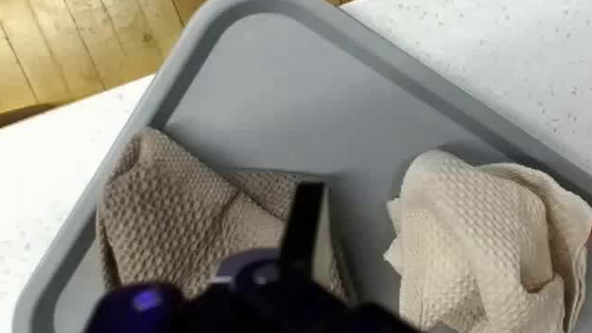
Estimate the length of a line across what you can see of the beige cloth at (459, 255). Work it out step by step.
Physical size ≈ 12.5 cm
Opposite edges: (391, 244), (585, 278)
Size in pixels = √((585 - 391)² + (278 - 244)²) = 197 px
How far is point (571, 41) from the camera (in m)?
0.468
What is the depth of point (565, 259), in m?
0.433
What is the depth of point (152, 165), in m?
0.390
